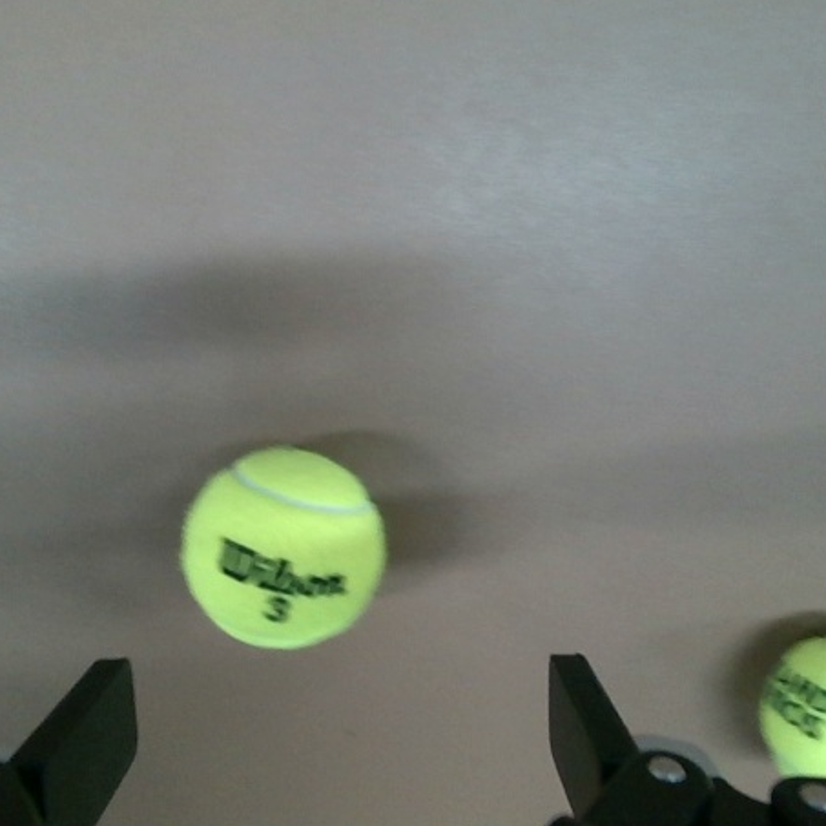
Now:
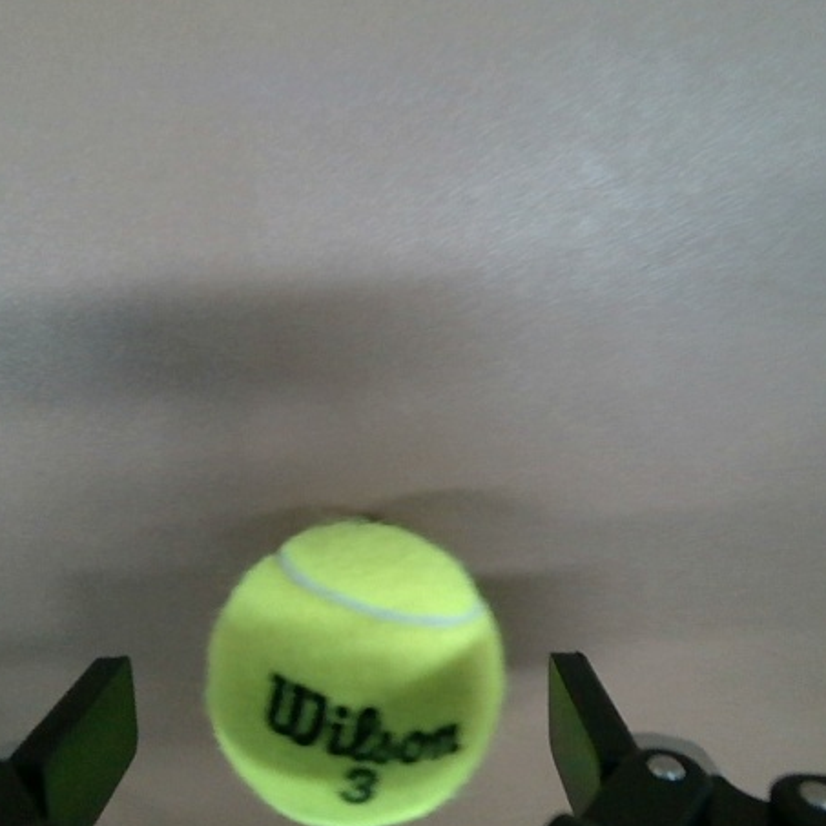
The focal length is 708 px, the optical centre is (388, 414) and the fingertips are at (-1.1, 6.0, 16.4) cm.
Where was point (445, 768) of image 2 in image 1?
[336, 604]
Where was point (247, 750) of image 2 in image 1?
[206, 587]
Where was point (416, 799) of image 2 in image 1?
[318, 624]
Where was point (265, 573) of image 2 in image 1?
[221, 477]
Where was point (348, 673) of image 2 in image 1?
[270, 538]
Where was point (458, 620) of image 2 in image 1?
[347, 511]
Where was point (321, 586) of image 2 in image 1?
[256, 484]
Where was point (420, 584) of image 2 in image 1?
[323, 486]
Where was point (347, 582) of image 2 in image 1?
[274, 483]
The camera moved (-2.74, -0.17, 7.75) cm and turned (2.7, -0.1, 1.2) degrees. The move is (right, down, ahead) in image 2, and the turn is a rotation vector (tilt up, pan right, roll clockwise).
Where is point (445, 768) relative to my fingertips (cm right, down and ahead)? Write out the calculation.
Match in image 1: (336, 604)
Lens distortion: small
Without the rotation = (336, 604) rotated by (-2.7, 0.1, -1.2) degrees = (341, 641)
Shift in y = 641 − 768 = -127 px
Pixels from centre = 641 − 414 = 227 px
Depth = (focal length × move down − pixels from centre × move ahead) ÷ shift = (708 × (-0.17) − 227 × 7.75) ÷ (-127) = (-120.36 − 1759.25) ÷ (-127) = -1879.61 ÷ (-127) = 14.8 cm
Right of the camera = (x − centre x) × depth ÷ focal length = (445 − 388) × 14.8 ÷ 708 = 1.2 cm
Down from the camera = (y − centre y) × depth ÷ focal length = (768 − 414) × 14.8 ÷ 708 = 7.4 cm
Offset = (right, down, depth) − fingertips = (1.2, 7.4, 14.8) − (-1.1, 6.0, 16.4) = (2.3, 1.4, -1.6) cm
Between the fingers? maybe
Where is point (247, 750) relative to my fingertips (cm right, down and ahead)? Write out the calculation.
Match in image 1: (206, 587)
Lens distortion: small
Without the rotation = (206, 587) rotated by (-2.7, 0.1, -1.2) degrees = (209, 627)
Shift in y = 627 − 750 = -123 px
Pixels from centre = 627 − 414 = 213 px
Depth = (focal length × move down − pixels from centre × move ahead) ÷ shift = (708 × (-0.17) − 213 × 7.75) ÷ (-123) = (-120.36 − 1650.75) ÷ (-123) = -1771.11 ÷ (-123) = 14.4 cm
Right of the camera = (x − centre x) × depth ÷ focal length = (247 − 388) × 14.4 ÷ 708 = -2.9 cm
Down from the camera = (y − centre y) × depth ÷ focal length = (750 − 414) × 14.4 ÷ 708 = 6.8 cm
Offset = (right, down, depth) − fingertips = (-2.9, 6.8, 14.4) − (-1.1, 6.0, 16.4) = (-1.8, 0.8, -2.0) cm
Between the fingers? yes
